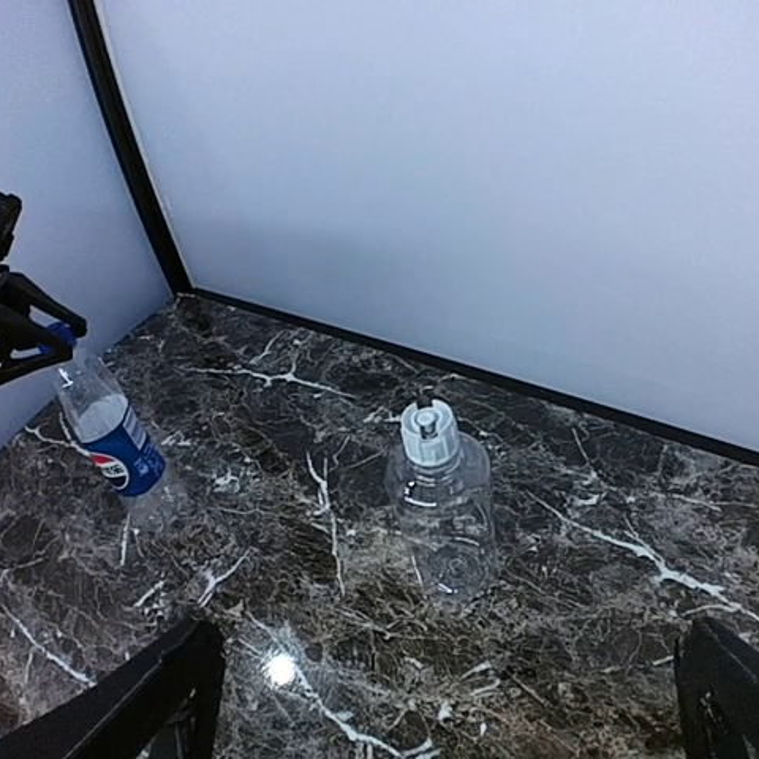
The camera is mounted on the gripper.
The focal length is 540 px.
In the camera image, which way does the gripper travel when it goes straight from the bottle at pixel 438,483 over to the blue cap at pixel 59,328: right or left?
Left.
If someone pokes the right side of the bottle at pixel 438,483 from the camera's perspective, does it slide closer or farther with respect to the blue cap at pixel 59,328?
Closer.
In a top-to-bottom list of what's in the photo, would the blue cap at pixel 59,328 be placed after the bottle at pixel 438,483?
No.
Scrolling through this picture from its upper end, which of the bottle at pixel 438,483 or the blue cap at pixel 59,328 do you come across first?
The blue cap.
